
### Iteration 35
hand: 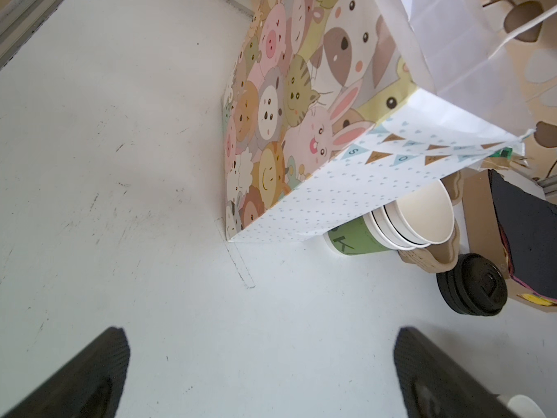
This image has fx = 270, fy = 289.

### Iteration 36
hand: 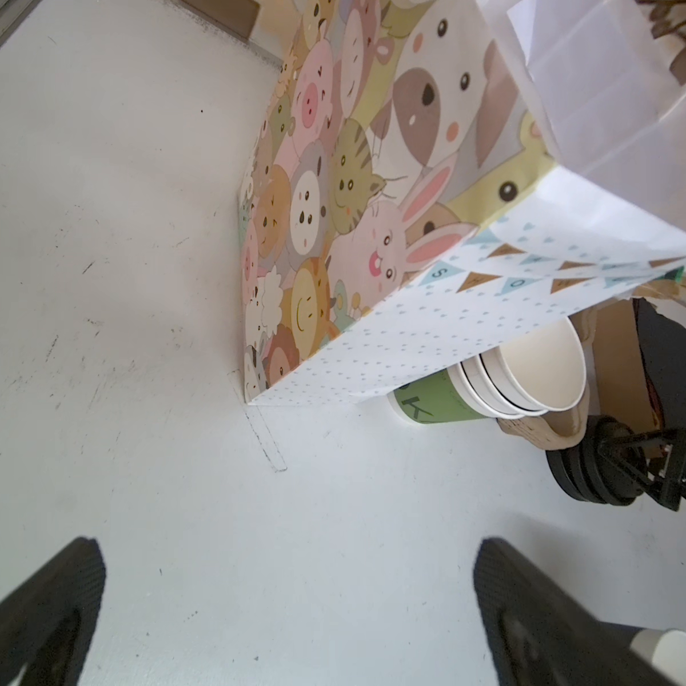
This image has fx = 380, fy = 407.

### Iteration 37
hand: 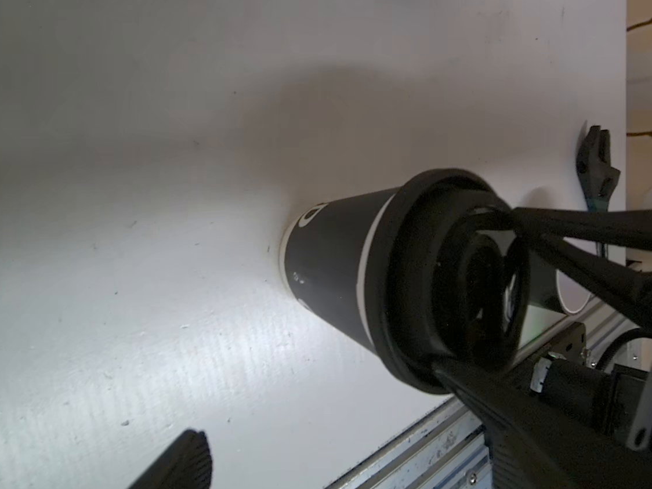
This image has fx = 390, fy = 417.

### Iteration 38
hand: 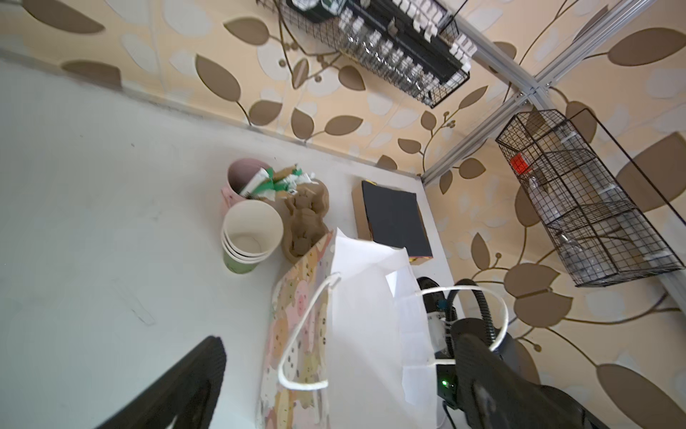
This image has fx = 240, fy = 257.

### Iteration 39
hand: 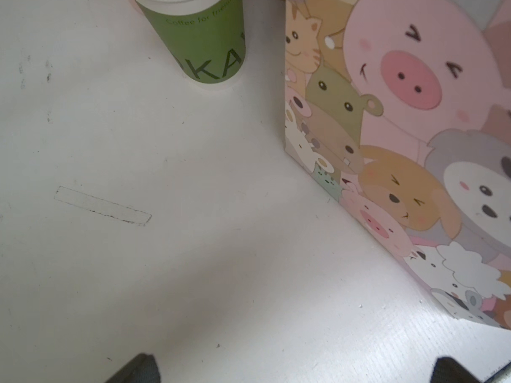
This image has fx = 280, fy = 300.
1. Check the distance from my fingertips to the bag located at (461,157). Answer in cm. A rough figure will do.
The gap is 10 centimetres.
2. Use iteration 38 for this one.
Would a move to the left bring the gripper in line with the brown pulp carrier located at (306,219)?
yes
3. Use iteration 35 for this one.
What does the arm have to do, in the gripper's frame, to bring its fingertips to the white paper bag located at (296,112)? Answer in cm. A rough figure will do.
Estimate: 3 centimetres right, 4 centimetres up and 15 centimetres forward.
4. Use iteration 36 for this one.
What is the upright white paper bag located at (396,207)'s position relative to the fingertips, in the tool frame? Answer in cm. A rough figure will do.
You'd move 4 centimetres right, 7 centimetres up and 9 centimetres forward.
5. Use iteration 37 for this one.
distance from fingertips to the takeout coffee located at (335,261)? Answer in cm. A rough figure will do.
Roughly 8 centimetres.
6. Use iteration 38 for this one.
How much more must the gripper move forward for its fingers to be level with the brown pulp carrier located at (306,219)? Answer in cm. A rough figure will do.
41 centimetres ahead.
